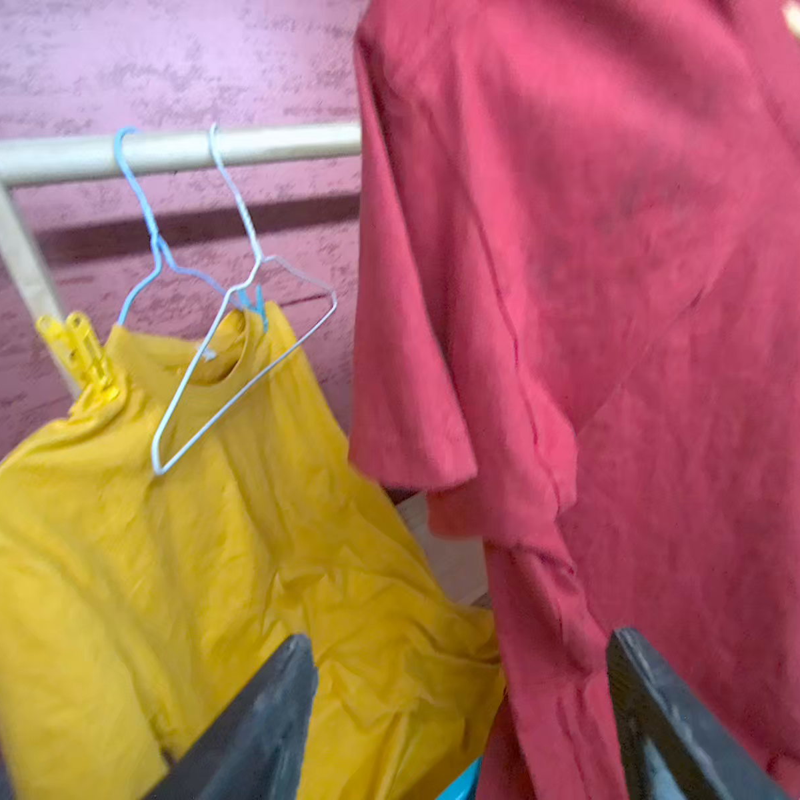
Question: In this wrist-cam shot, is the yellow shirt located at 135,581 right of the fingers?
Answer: No

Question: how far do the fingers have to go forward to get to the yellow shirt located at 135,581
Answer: Approx. 16.2 centimeters

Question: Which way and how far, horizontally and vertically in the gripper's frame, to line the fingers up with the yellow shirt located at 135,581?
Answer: 22.7 centimeters to the left, then 16.0 centimeters down

